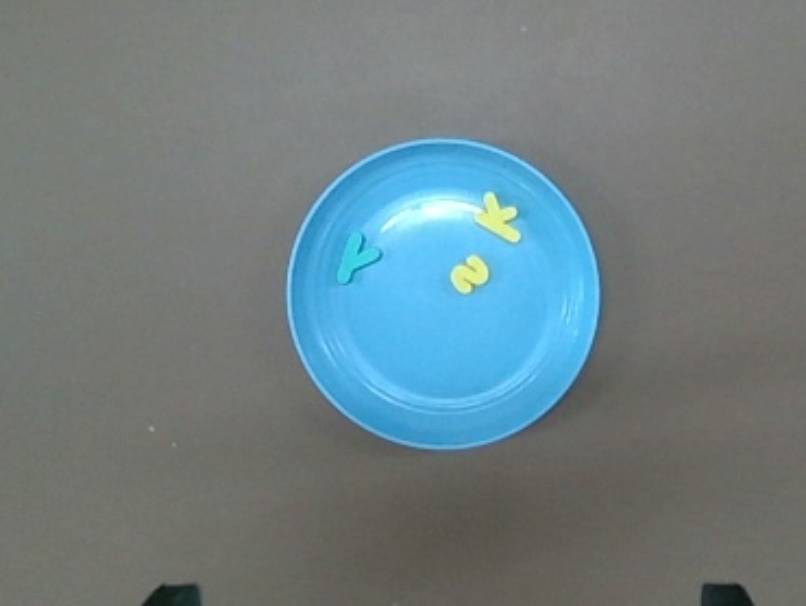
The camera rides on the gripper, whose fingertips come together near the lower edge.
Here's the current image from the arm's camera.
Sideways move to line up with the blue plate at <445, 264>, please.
left by 3.1 centimetres
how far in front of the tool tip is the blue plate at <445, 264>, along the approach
39.4 centimetres
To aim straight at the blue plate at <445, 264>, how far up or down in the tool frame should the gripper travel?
up by 4.1 centimetres
